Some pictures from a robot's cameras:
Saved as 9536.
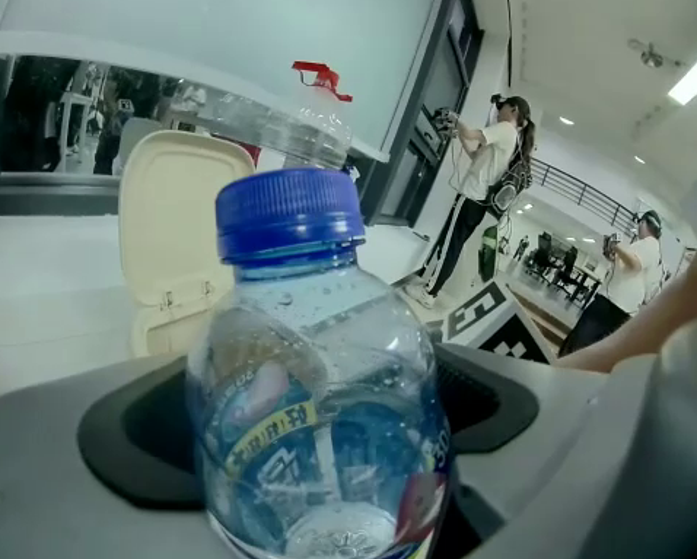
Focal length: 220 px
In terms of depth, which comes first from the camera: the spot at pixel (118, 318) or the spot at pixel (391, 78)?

the spot at pixel (118, 318)

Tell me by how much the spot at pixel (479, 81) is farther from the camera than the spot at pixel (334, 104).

39.7 inches

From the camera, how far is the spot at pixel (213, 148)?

8.4 inches

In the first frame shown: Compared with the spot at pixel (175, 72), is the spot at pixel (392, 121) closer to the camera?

no

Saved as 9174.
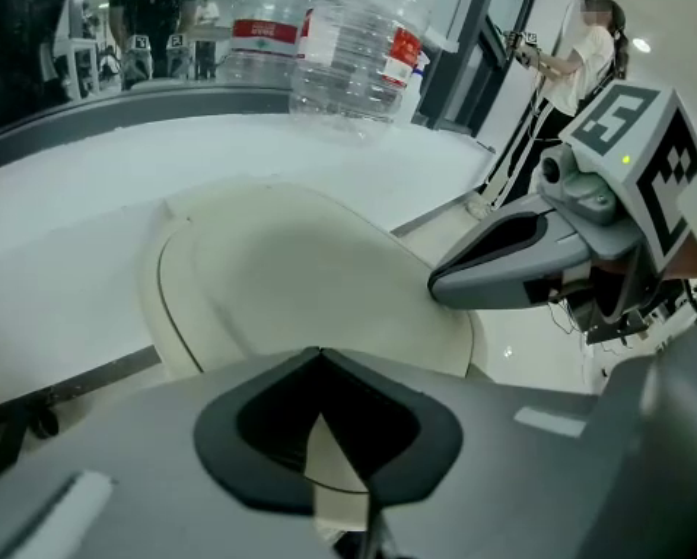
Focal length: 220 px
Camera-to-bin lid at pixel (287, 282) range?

5.6 inches

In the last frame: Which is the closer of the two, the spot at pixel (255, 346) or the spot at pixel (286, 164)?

the spot at pixel (255, 346)

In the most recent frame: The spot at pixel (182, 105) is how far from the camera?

10.8 inches

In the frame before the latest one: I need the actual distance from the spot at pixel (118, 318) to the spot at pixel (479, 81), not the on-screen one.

110.4 inches

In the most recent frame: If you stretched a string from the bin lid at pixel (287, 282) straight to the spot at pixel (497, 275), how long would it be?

5.0 inches

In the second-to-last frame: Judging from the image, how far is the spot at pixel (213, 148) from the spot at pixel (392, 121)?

48.8 inches

